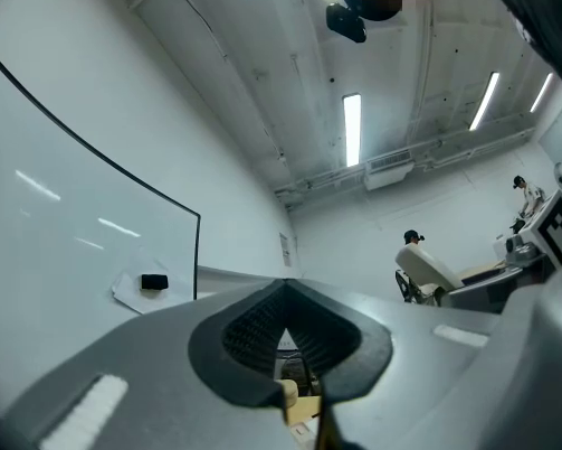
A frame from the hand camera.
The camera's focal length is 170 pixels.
1. From the camera's viewpoint, is the spot at pixel <339, 263> closer in than the spot at pixel <367, 99>? (yes/no)
no
2. From the camera's viewpoint, is the spot at pixel <286, 252> closer in than the spot at pixel <188, 132>? (yes/no)
no
3. From the camera's viewpoint, is the spot at pixel <315, 274> closer in than the spot at pixel <156, 130>? (yes/no)
no
4. Judge whether the spot at pixel <317, 113> lies more than 270 centimetres away from the camera. (yes/no)
no
5. How far apart are the spot at pixel <156, 130> and the spot at pixel <367, 99> in real space, point to point (centimetres)?
approximately 265 centimetres
